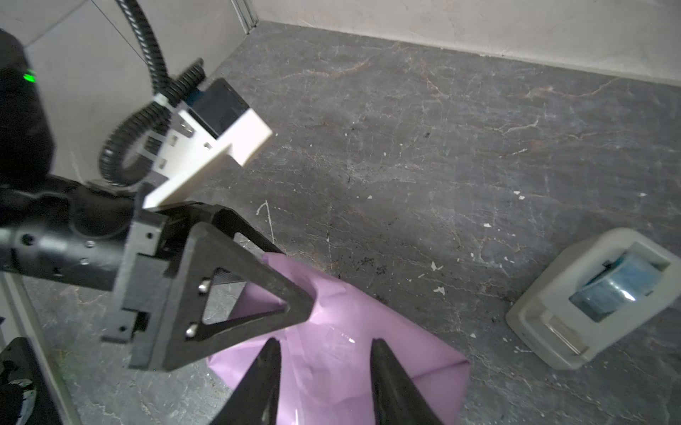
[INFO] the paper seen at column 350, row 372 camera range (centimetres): 13
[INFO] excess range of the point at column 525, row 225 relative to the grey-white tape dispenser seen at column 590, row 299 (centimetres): 7
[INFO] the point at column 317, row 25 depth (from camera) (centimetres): 53
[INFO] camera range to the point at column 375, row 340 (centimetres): 9
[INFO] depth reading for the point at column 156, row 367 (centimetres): 11
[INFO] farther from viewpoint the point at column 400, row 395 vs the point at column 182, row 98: point at column 182, row 98
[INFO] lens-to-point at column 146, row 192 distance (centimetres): 14
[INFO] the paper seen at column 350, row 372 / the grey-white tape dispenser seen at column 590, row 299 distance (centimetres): 21
